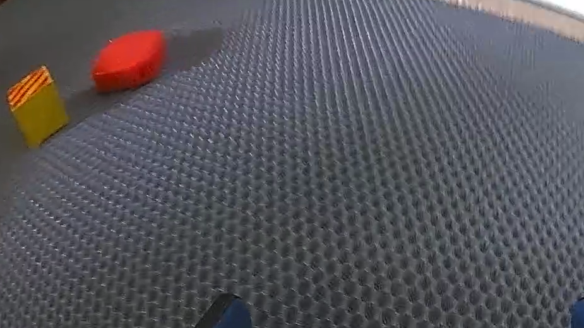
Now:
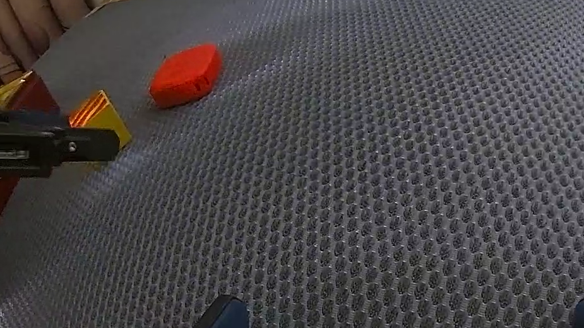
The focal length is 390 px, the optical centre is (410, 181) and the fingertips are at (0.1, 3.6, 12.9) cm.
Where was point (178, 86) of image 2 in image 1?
[122, 71]
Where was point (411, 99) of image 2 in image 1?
[374, 107]
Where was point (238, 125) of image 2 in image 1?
[191, 117]
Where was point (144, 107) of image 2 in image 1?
[83, 89]
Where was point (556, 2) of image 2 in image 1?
[503, 28]
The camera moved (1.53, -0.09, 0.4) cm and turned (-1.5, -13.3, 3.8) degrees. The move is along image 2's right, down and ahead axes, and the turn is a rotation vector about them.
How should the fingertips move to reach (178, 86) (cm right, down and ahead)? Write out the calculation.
Match in image 1: (122, 71)
Lens distortion: too large to triangulate
Depth by eye ≈ 20.2 cm
Right of the camera ≈ -14.1 cm
Down from the camera ≈ -5.8 cm
Offset = (right, down, depth) − fingertips = (-14.1, -5.8, 20.2) − (0.1, 3.6, 12.9) = (-14.2, -9.4, 7.3) cm
Would the fingertips close on that exact spot? no
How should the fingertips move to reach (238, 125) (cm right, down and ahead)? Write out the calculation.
Match in image 1: (191, 117)
Lens distortion: too large to triangulate
Depth by eye ≈ 18.8 cm
Right of the camera ≈ -9.0 cm
Down from the camera ≈ -3.0 cm
Offset = (right, down, depth) − fingertips = (-9.0, -3.0, 18.8) − (0.1, 3.6, 12.9) = (-9.1, -6.6, 5.9) cm
Would the fingertips close on that exact spot? no
